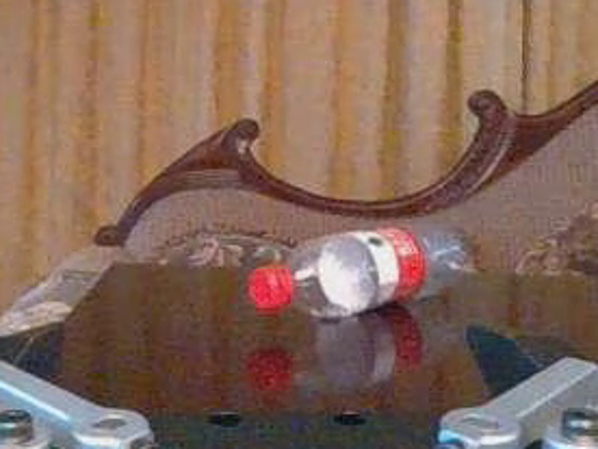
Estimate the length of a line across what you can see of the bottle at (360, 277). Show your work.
True size ≈ 6.2 cm
Endpoints: (349, 230), (368, 308)
Size in the image = √((368 - 349)² + (308 - 230)²) = 80 px
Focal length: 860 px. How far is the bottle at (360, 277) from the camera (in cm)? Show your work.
Distance from the camera = focal length · true size / size in the image = 860 · 6.2 / 80 = 66.7 cm
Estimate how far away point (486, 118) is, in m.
1.989
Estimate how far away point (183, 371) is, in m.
0.534
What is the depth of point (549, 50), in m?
2.485
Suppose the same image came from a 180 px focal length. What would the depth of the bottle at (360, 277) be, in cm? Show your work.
Distance from the camera = focal length · true size / size in the image = 180 · 6.2 / 80 = 13.9 cm
